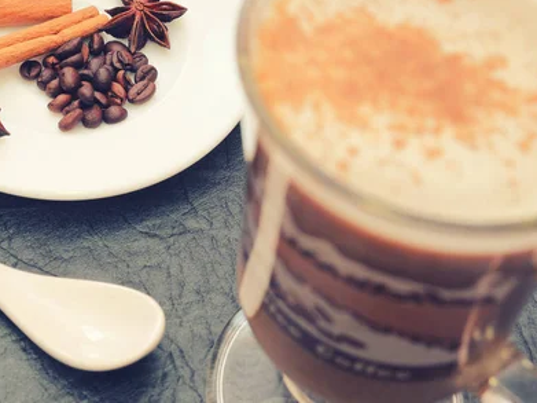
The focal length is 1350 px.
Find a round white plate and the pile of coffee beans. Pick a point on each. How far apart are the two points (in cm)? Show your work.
Round white plate: at (22, 105), depth ≈ 50.0 cm
Pile of coffee beans: at (92, 80), depth ≈ 50.3 cm
Gap across the image ≈ 2.7 cm
Depth gap = 50.3 - 50.0 = 0.3 cm
Straight-line distance = √(gap across the image² + depth gap²) = √(2.7² + 0.3²) = 2.7 cm
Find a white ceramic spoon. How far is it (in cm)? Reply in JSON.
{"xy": [15, 292], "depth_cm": 44.9}
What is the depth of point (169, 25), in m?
0.528
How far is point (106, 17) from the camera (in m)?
0.526
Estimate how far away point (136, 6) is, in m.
0.521
